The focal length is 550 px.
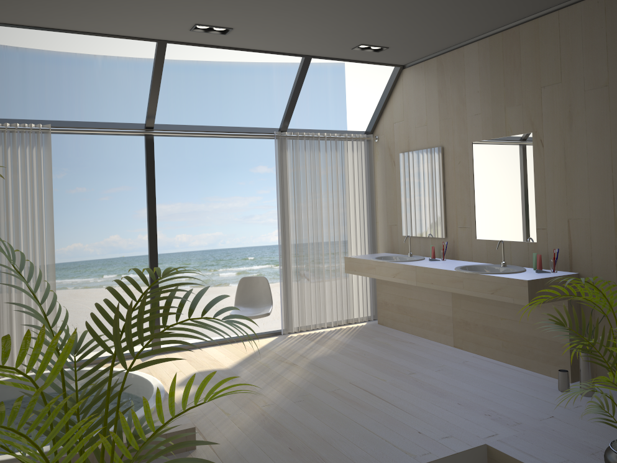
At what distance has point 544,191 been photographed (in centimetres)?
422

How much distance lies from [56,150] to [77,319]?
14.4ft

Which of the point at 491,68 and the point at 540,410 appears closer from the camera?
the point at 540,410

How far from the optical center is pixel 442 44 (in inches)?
193

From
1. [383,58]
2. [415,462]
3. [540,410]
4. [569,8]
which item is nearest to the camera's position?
[415,462]

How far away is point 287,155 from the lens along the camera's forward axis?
570 centimetres

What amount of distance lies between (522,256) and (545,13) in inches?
74.6

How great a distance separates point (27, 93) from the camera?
44.8 feet

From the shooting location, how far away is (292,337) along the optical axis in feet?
18.6

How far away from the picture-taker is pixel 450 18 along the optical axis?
4202 mm

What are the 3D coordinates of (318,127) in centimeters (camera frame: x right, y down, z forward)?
(29, -307, 1613)

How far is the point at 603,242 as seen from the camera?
3.82 meters

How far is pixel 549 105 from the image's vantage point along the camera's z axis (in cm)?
412

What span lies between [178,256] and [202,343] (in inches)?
408

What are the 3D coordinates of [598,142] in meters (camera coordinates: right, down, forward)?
(2.02, -0.62, 3.79)

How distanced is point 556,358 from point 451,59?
273 cm

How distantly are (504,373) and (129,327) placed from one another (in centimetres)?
345

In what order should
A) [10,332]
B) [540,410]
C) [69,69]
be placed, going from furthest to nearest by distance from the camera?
[69,69]
[10,332]
[540,410]

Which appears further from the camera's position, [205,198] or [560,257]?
[205,198]

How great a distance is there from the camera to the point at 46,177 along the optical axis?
465cm

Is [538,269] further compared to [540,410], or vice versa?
[538,269]

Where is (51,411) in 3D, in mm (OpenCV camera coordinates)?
(-705, 492, 1544)

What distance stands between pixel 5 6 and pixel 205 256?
12.2 metres
